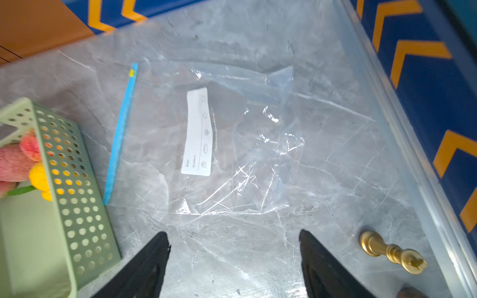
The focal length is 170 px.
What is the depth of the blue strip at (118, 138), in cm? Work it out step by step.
Physical span ≈ 26.4 cm
Opposite edges: (104, 204), (134, 63)
Apparent span = sqrt((134 - 104)^2 + (204 - 63)^2) = 144 px
Distance = focal length * physical span / apparent span = 170 * 26.4 / 144 = 31.2 cm
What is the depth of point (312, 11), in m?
0.339
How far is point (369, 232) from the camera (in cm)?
23.8
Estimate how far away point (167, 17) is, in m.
0.378
